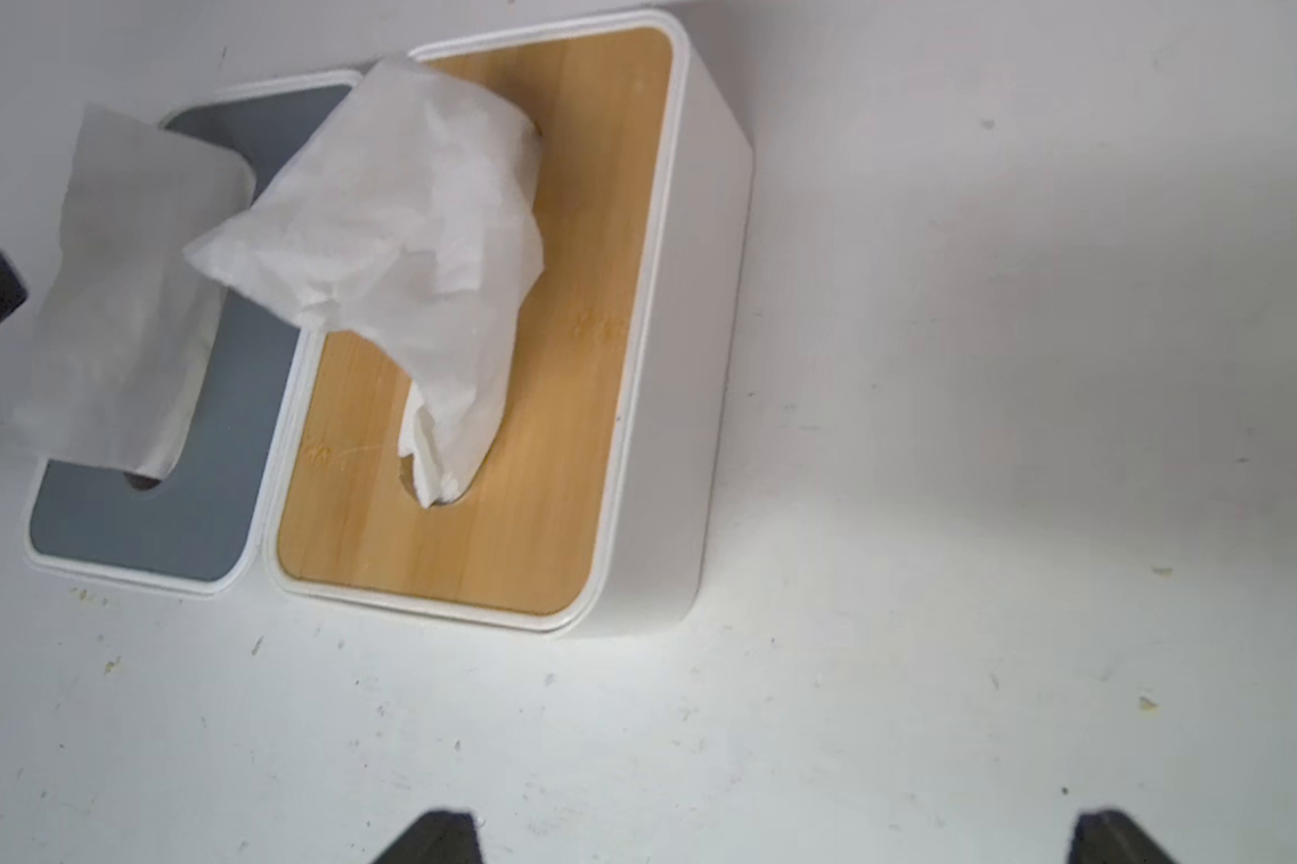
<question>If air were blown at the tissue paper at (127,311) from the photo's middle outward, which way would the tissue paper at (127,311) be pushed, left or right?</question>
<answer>Left</answer>
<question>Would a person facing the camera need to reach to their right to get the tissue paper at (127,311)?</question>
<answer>Yes</answer>
